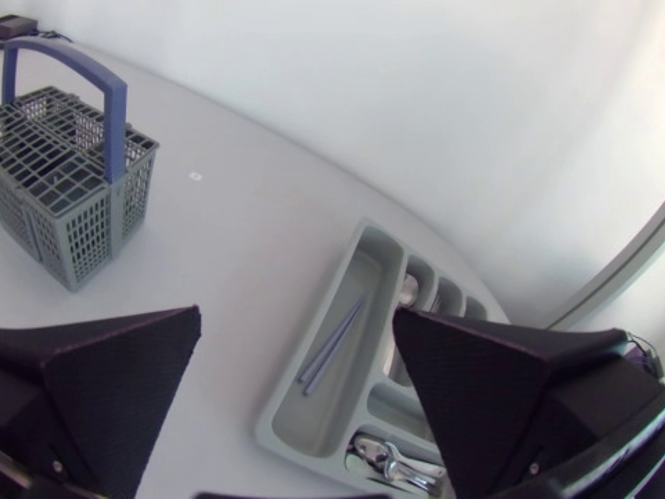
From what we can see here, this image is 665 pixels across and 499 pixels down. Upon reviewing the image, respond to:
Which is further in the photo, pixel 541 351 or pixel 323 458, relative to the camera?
pixel 323 458

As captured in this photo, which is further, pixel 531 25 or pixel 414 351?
pixel 531 25

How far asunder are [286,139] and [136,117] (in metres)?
0.33

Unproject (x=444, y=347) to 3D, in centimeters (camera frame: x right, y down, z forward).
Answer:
(2.9, 2.5, 7.6)

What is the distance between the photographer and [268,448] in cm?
23.6

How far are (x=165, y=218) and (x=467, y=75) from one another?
594 mm

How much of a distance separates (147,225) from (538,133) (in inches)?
29.38

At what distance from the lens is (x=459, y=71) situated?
513mm

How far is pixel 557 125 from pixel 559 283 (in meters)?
0.48

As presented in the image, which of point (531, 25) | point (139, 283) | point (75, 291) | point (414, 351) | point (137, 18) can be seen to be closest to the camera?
point (414, 351)

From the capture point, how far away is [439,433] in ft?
0.24

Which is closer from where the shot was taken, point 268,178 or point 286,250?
point 286,250

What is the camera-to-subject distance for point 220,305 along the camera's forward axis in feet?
1.11

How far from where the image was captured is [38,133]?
0.20 m

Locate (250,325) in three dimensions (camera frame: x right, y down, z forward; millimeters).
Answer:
(-92, 86, 341)

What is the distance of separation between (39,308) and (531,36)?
870mm

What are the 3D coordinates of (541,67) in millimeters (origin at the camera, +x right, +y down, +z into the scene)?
(437, -355, 456)

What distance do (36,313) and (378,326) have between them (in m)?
0.40

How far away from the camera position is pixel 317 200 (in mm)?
561

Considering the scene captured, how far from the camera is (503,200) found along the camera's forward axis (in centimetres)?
66.3

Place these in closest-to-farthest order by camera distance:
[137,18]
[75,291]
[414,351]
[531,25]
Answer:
[414,351] < [75,291] < [531,25] < [137,18]

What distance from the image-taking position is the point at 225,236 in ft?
1.32

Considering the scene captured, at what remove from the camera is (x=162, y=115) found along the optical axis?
0.51 meters
